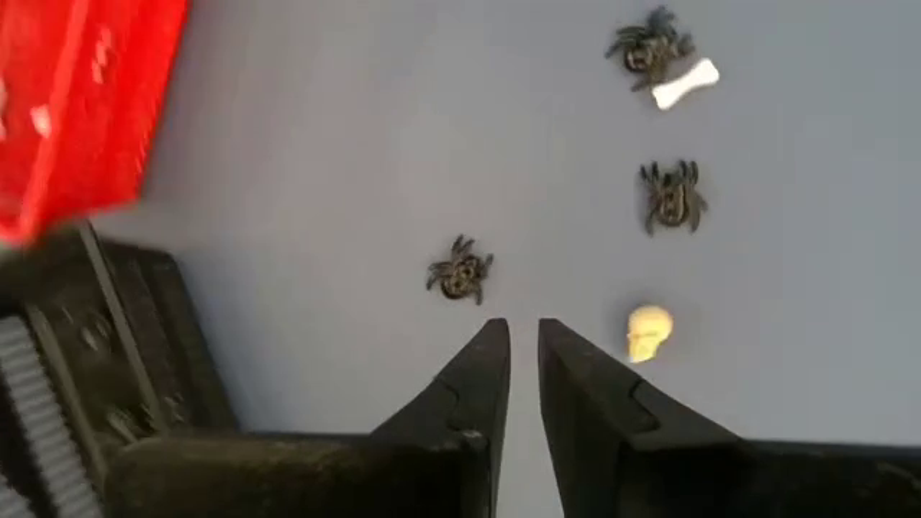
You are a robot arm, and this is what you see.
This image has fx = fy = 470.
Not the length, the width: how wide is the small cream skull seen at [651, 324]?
0.017 m
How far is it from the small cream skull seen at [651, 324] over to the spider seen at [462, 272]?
0.082 m
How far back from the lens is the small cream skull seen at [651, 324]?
0.191 m
